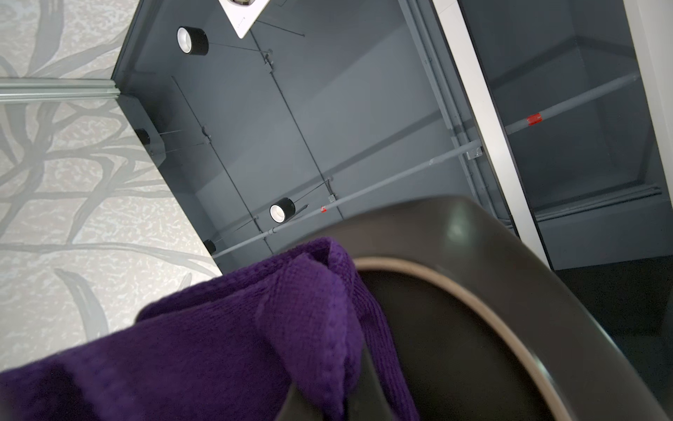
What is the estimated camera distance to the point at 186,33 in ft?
5.826

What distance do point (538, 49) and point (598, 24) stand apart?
0.298m

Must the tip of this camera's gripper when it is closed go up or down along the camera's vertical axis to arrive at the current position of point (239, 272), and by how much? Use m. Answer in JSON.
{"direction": "up", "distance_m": 0.028}

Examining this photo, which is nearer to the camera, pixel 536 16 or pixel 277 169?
pixel 536 16

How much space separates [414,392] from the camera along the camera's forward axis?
101 mm

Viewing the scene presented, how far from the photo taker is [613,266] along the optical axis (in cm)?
151.0

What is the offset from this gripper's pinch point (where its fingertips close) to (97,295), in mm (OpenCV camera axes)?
(-491, 116, 389)

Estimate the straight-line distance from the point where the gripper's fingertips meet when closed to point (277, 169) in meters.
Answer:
3.075

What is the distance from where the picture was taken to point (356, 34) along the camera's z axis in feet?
6.702

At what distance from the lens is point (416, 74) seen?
194.4 cm

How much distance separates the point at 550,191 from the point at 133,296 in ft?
7.910

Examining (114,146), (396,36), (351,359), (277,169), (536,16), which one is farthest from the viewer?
(277,169)

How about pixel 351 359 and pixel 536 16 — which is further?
pixel 536 16

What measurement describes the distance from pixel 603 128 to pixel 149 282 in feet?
7.997

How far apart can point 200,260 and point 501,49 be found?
2235 millimetres

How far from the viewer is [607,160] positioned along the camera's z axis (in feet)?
5.075

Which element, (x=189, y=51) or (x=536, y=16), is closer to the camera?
(x=536, y=16)

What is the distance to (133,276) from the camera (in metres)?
0.535

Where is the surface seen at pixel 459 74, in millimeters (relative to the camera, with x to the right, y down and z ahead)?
(599, -610, 1138)

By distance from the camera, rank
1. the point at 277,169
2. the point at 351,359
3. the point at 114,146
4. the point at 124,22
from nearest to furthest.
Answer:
the point at 351,359
the point at 124,22
the point at 114,146
the point at 277,169

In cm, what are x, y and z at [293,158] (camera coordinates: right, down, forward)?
(-50.8, -58.1, 285.3)

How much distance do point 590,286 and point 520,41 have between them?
5.171 ft

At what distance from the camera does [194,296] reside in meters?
0.086

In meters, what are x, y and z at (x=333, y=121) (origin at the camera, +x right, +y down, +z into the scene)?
(-0.017, -0.854, 2.451)

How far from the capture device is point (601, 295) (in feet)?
4.509

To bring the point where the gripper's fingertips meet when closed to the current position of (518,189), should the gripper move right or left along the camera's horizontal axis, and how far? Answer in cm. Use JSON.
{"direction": "right", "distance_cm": 92.9}

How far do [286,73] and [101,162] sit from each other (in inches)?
91.37
